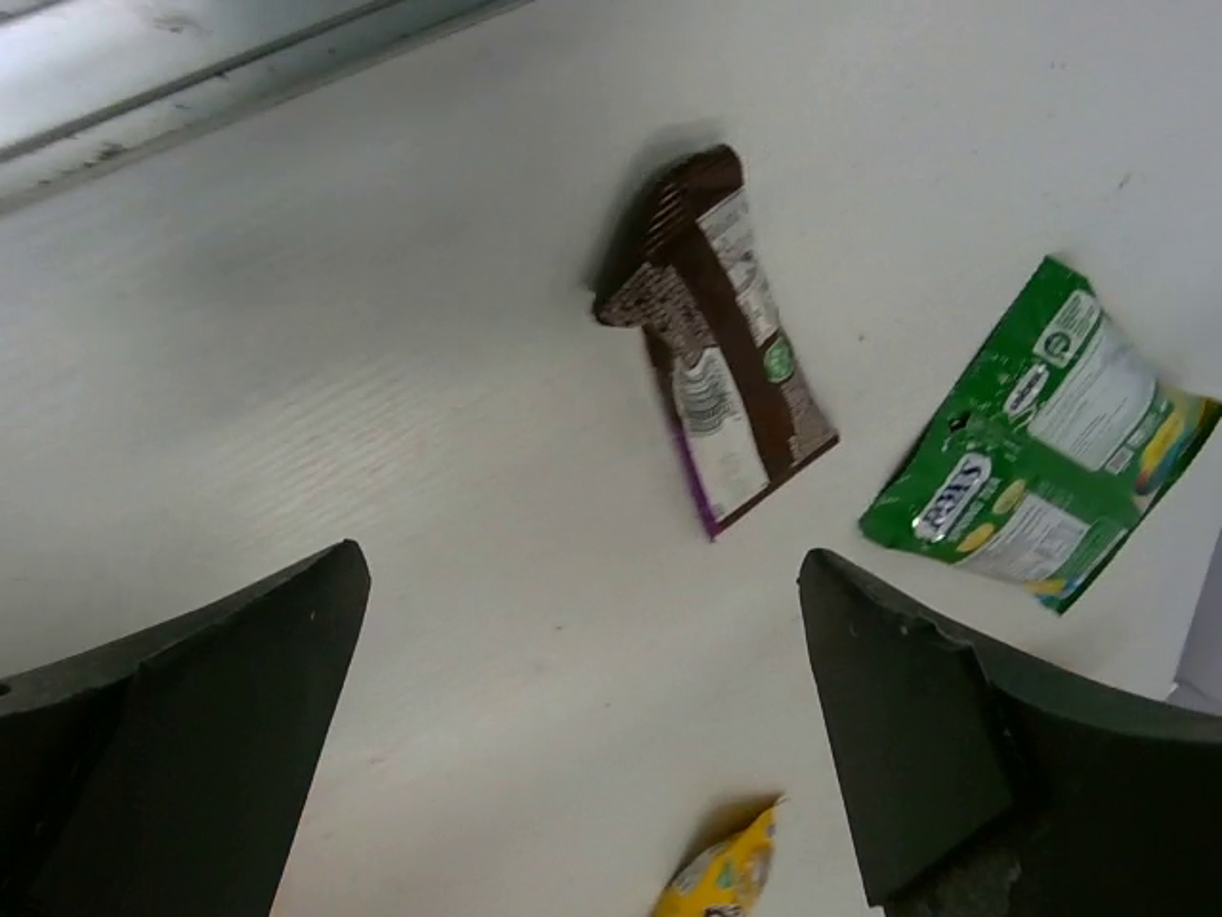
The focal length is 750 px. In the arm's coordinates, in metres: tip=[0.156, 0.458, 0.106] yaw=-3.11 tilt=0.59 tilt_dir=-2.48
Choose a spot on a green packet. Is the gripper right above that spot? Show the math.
Green packet: at (1054, 444)
Spot straight below the gripper: (450, 391)
Error right in the picture ≈ 0.255 m
Error up in the picture ≈ -0.068 m
Picture right, in the arm's axes = (cos(yaw), sin(yaw)) = (cos(-3.11), sin(-3.11)) = (-1.000, -0.032)
Picture up, in the arm's axes = (-sin(yaw), cos(yaw)) = (0.032, -1.000)
Move = error right × picture right + error up × picture up = 0.255 × (-1.000, -0.032) + (-0.068) × (0.032, -1.000) = (-0.257, 0.060) m
Target = tip + move = (0.156, 0.458) + (-0.257, 0.060) = (-0.101, 0.518) m
Distance to move = √((-0.257)² + 0.060²) = 0.264 m
Lined up (within 0.02 m)? 0.264 ≥ 0.02, so no
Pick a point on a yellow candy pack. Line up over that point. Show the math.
Yellow candy pack: at (722, 879)
Spot straight below the gripper: (450, 391)
Error right in the picture ≈ 0.102 m
Error up in the picture ≈ -0.286 m
Picture right, in the arm's axes = (cos(yaw), sin(yaw)) = (cos(-3.11), sin(-3.11)) = (-1.000, -0.032)
Picture up, in the arm's axes = (-sin(yaw), cos(yaw)) = (0.032, -1.000)
Move = error right × picture right + error up × picture up = 0.102 × (-1.000, -0.032) + (-0.286) × (0.032, -1.000) = (-0.111, 0.283) m
Target = tip + move = (0.156, 0.458) + (-0.111, 0.283) = (0.045, 0.741) m
Distance to move = √((-0.111)² + 0.283²) = 0.304 m
Lined up before the move (within 0.02 m)? 0.304 ≥ 0.02, so no
